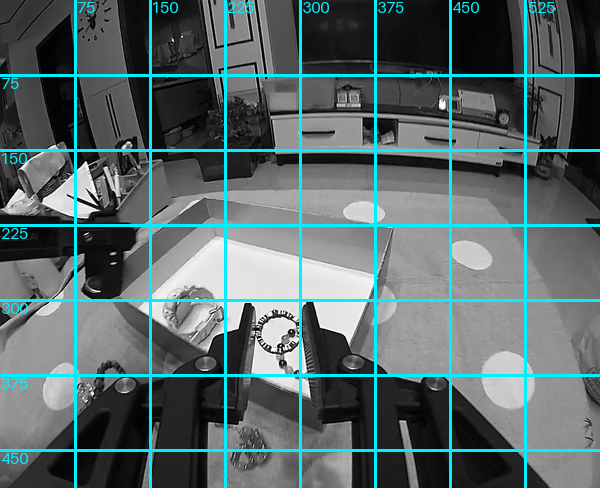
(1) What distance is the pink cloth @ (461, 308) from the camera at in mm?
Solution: 274 millimeters.
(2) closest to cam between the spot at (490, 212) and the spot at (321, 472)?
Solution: The spot at (321, 472).
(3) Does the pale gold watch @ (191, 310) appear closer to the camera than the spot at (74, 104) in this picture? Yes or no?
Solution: Yes.
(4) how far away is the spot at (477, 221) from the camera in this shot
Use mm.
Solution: 412 millimeters.
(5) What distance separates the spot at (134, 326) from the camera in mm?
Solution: 272 millimeters.
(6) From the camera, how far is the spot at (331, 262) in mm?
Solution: 351 millimeters.
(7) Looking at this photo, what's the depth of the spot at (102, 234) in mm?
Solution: 126 millimeters.
